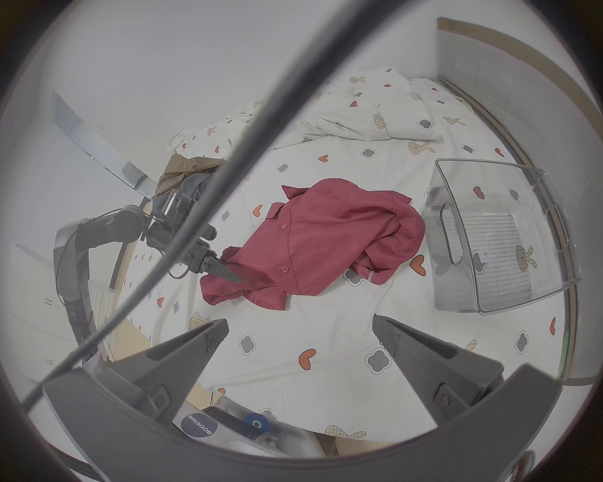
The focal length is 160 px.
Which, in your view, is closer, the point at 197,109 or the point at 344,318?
the point at 344,318

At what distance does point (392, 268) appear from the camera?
0.825 feet

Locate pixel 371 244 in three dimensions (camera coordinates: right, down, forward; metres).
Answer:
(0.115, 0.005, 0.256)

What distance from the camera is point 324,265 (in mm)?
274

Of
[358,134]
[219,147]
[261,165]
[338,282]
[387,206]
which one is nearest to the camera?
[387,206]

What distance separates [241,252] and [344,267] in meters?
0.206

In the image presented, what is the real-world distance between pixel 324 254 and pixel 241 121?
2.865 ft

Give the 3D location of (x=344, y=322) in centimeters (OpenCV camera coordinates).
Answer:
(8.2, 15.3, 28.2)

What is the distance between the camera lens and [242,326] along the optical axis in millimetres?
347

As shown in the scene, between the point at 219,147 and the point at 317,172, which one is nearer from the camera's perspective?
the point at 317,172

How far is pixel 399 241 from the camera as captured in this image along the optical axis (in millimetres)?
238

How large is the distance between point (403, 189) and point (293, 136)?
17.38 inches

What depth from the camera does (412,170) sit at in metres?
0.357

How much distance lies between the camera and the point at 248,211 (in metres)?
0.499

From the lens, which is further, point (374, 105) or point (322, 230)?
point (374, 105)

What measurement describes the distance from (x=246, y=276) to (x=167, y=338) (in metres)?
0.445

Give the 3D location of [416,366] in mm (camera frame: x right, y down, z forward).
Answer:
(53, 57, 52)

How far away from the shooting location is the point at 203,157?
0.660 meters

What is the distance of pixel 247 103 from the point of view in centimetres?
85.2

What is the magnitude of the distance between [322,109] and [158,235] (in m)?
0.649

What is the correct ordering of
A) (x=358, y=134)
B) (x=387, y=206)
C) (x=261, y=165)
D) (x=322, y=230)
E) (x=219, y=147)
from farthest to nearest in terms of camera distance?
(x=219, y=147) > (x=261, y=165) > (x=358, y=134) > (x=322, y=230) > (x=387, y=206)

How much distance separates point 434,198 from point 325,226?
7.91 inches

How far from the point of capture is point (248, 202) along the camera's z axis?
1.689 ft
